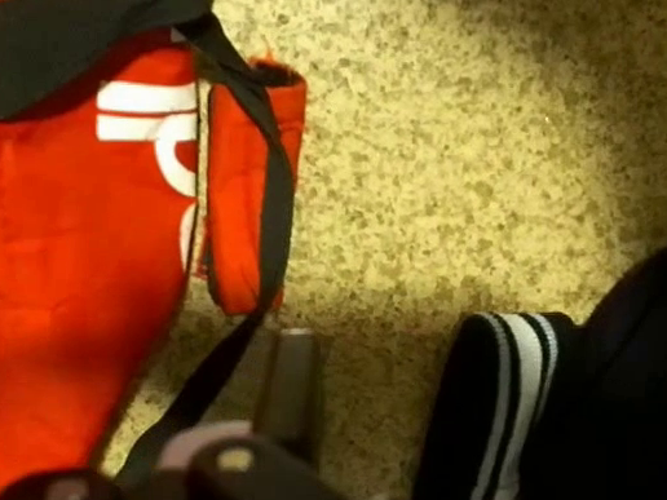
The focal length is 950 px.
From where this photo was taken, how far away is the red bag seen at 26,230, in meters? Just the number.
0.339

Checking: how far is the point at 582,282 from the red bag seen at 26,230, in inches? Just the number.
9.9

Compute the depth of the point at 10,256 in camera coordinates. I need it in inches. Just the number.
13.4

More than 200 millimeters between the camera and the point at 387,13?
Yes.

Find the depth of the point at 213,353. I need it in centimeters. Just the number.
40.6

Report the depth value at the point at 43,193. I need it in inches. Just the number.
13.3

